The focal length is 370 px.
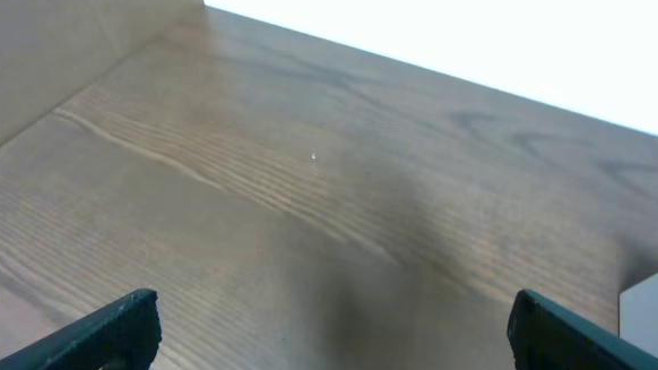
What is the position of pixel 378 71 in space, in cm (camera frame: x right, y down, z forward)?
(7.8, -17.9, 58.1)

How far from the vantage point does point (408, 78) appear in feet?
1.879

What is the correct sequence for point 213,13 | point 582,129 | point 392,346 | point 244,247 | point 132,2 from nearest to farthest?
point 392,346 < point 244,247 < point 582,129 < point 132,2 < point 213,13

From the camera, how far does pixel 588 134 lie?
0.509m

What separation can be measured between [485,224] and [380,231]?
12.1cm

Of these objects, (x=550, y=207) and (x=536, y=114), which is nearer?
(x=550, y=207)

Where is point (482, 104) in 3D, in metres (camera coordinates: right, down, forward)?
(0.227, -0.119, 0.540)

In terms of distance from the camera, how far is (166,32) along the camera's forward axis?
2.073 feet

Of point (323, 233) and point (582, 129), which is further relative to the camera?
point (582, 129)

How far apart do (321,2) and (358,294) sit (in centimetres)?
47.6

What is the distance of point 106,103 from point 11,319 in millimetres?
302

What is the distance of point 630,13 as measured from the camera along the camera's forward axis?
17.31 inches

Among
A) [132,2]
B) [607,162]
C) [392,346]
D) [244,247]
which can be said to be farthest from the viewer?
[132,2]

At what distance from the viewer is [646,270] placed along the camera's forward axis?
0.386 meters

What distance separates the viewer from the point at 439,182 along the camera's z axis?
1.476 ft

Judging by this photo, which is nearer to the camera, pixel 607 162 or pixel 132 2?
pixel 607 162

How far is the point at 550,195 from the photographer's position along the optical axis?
443 mm

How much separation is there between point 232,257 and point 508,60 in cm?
47.4

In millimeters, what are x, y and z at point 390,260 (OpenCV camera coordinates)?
(64, 79, 385)

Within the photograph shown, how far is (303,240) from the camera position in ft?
1.300

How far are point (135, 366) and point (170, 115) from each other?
475 mm

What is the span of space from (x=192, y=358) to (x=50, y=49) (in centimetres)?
44.4

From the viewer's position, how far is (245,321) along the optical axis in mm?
343
